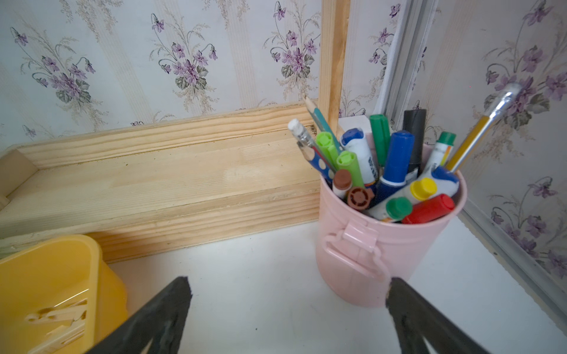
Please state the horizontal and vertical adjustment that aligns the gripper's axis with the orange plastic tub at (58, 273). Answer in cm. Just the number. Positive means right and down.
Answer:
-22.9, 8.2
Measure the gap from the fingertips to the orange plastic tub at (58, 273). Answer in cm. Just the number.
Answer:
25.4
